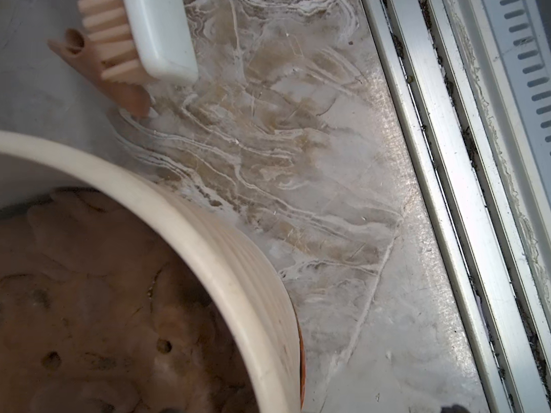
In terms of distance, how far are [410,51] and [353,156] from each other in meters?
0.10

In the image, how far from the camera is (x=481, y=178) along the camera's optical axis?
0.26 metres

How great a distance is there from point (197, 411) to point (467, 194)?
233 mm

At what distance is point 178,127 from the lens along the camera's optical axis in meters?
0.29

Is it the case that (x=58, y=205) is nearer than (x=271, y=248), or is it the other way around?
(x=58, y=205)

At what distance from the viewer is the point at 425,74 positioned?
0.899 feet

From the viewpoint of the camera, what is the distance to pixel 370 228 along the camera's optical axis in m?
0.26

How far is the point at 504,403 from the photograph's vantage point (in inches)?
9.29

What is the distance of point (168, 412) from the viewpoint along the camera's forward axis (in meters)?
0.09

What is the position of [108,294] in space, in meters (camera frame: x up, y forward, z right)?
(-0.038, 0.163, -0.074)

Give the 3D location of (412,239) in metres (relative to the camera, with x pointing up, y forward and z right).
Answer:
(-0.025, 0.258, 0.108)

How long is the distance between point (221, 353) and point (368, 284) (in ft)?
0.46

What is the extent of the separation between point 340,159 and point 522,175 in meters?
0.14

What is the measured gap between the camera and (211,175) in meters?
0.28

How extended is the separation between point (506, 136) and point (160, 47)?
25.8cm

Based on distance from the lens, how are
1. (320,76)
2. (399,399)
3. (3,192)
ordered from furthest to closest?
(320,76)
(399,399)
(3,192)

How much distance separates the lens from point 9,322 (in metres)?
0.17

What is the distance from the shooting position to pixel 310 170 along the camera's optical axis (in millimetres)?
274

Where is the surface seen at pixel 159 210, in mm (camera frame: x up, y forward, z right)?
(-2, 102, -32)

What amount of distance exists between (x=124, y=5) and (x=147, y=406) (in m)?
0.15

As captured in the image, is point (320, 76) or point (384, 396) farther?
point (320, 76)

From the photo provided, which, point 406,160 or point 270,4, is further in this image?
point 270,4

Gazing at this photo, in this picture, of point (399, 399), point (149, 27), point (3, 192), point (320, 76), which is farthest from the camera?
point (320, 76)
